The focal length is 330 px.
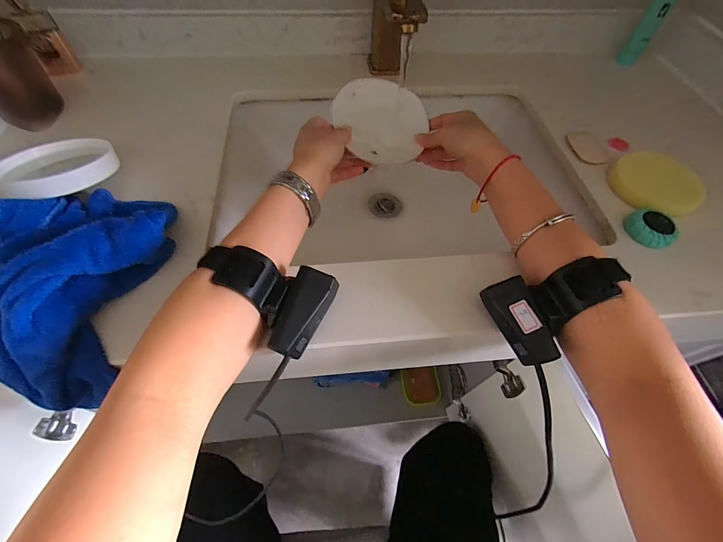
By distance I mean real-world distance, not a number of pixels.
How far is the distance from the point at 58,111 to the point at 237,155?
0.724 feet

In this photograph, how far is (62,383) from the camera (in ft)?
0.830

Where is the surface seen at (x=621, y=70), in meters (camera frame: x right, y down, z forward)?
(0.423, -0.327, 0.542)

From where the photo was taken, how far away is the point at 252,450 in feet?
3.038

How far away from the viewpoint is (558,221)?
279 millimetres

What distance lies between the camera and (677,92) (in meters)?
0.512

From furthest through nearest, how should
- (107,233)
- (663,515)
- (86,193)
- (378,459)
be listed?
(378,459), (86,193), (107,233), (663,515)

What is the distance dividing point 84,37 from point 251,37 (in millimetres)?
226

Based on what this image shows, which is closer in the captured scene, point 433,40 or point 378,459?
point 433,40

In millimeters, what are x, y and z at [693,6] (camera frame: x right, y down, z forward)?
(518, -414, 521)

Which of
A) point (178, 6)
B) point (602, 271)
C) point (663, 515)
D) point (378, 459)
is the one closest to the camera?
point (663, 515)

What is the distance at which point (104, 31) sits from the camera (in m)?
0.472

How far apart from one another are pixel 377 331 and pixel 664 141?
49.8 centimetres

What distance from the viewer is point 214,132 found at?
43.2 cm

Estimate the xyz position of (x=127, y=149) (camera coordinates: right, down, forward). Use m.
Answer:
(-0.285, -0.147, 0.405)

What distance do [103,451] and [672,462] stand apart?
12.07 inches

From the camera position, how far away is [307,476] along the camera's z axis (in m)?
0.948

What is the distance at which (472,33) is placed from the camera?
0.530m

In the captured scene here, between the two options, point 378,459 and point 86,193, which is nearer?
point 86,193

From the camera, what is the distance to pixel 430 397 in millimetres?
777

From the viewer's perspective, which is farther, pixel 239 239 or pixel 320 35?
pixel 320 35

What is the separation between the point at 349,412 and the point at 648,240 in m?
0.654

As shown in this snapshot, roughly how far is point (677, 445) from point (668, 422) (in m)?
0.014
